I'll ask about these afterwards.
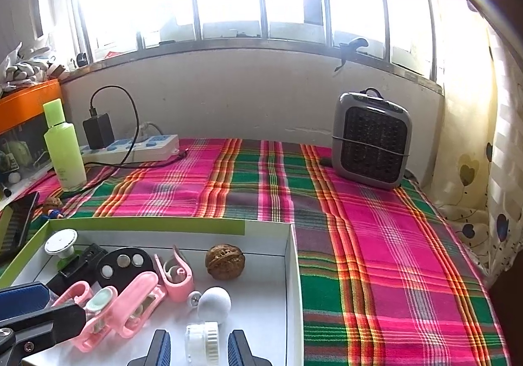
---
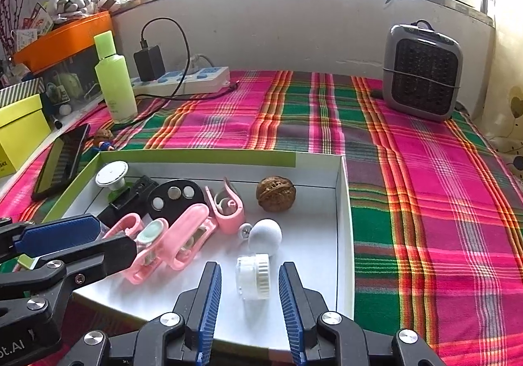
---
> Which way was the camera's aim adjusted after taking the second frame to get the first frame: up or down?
up
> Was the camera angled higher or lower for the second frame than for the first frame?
lower
